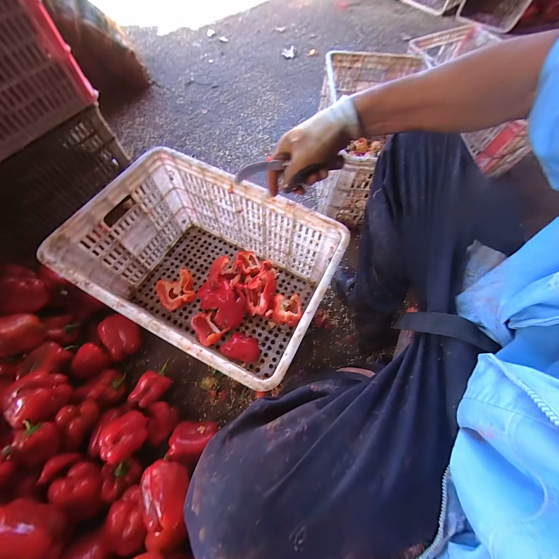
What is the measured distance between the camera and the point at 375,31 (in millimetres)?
954

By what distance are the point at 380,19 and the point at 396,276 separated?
1078 mm

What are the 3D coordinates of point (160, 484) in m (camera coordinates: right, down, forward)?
(-0.218, 0.375, 0.433)

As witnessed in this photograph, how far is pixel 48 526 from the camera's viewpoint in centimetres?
39.7

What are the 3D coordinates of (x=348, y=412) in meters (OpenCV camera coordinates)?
(0.078, 0.150, 0.267)

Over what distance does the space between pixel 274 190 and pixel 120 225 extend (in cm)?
39.0

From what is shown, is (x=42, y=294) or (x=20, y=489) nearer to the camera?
(x=20, y=489)

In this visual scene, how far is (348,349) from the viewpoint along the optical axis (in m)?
0.660

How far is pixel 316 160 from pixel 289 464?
1.305ft

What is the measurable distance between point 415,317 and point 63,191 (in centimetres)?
89.4

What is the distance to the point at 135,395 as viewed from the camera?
20.80 inches

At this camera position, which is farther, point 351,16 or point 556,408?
point 351,16

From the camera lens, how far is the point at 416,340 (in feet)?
1.139

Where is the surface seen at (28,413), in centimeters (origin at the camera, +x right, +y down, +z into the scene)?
(-48.8, 26.0, 46.0)

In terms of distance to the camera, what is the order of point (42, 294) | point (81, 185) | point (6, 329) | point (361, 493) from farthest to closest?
point (81, 185), point (42, 294), point (6, 329), point (361, 493)

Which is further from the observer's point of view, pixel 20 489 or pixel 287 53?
pixel 287 53

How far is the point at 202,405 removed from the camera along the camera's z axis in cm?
58.5

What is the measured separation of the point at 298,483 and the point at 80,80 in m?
0.879

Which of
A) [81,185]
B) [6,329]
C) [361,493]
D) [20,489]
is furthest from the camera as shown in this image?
[81,185]

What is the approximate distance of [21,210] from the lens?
59.4cm

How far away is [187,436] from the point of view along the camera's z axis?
0.506 m

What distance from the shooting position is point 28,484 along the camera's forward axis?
1.448 feet

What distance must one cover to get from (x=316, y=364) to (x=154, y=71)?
4.156ft
